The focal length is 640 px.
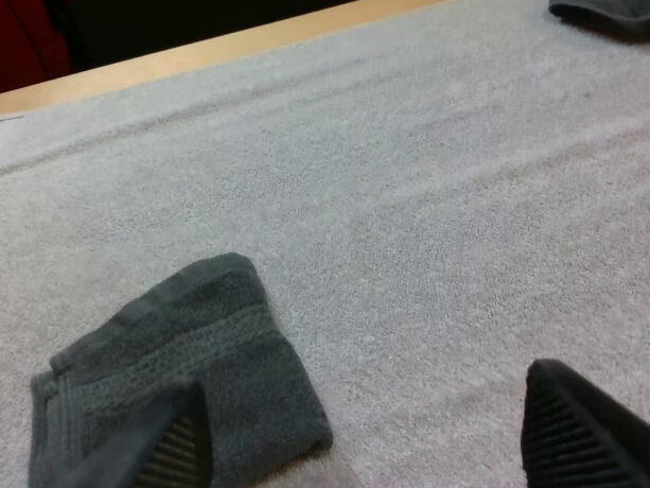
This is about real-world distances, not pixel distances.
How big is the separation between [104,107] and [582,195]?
0.319 metres

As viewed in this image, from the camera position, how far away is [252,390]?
0.276 m

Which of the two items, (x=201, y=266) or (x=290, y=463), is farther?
(x=201, y=266)

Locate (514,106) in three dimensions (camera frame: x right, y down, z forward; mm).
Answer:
(118, -85, 403)

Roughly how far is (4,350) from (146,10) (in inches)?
29.65

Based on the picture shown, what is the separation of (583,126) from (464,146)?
70 mm

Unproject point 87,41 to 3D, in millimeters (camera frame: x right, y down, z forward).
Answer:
(-373, -317, 1035)

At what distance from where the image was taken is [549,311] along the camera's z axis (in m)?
0.295

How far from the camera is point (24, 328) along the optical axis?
0.326m

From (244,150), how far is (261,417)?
19.2 centimetres

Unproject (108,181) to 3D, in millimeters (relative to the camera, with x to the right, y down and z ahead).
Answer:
(-132, -38, 399)

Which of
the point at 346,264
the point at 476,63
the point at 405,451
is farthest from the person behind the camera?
the point at 476,63

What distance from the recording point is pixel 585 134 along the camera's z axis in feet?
1.234

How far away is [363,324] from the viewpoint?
302 mm

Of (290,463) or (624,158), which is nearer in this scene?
(290,463)

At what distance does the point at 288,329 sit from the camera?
305mm

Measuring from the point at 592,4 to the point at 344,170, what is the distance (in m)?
0.214

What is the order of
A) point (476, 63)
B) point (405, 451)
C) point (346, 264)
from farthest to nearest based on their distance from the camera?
1. point (476, 63)
2. point (346, 264)
3. point (405, 451)

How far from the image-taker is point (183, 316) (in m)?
0.306

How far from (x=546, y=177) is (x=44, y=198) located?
0.964 ft

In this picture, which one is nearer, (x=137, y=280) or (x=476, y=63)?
(x=137, y=280)

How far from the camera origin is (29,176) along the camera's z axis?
0.412m

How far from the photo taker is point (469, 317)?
29.8cm
